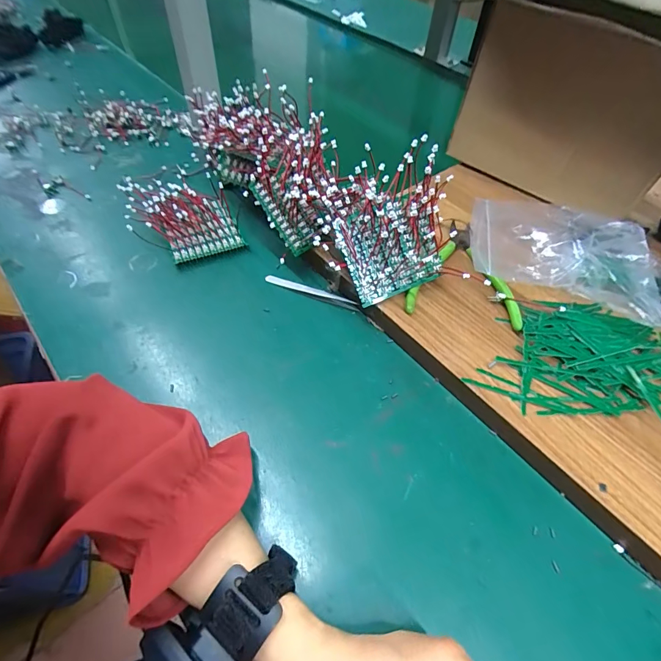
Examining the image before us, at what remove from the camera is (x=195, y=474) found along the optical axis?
235mm

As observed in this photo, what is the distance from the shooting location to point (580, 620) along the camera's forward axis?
25.2cm

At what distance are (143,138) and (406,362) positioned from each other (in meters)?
0.525

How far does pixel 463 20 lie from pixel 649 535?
2.970ft

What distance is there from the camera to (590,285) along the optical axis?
37.7 centimetres

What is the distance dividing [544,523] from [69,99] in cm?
87.0

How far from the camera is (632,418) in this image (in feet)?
1.006

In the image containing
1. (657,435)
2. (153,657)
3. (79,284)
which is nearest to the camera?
(153,657)

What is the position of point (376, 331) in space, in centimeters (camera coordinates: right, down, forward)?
(4.6, 0.1, 38.6)

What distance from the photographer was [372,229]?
13.83 inches

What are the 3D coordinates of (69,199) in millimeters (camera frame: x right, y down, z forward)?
(-330, -166, 494)

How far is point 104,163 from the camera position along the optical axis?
0.543 metres

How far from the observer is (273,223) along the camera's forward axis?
0.395m

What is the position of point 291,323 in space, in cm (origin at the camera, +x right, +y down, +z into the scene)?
(-3.9, -0.7, 38.9)

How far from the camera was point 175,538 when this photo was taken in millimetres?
212

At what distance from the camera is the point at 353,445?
31.4 cm

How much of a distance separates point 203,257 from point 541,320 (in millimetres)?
352

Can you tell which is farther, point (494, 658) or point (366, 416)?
point (366, 416)

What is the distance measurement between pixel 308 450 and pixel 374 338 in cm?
12.9

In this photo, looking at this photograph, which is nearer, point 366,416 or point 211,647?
point 211,647

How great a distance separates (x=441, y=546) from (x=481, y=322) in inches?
7.71

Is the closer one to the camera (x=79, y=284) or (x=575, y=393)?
(x=575, y=393)

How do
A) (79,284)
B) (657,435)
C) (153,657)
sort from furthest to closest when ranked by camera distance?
1. (79,284)
2. (657,435)
3. (153,657)
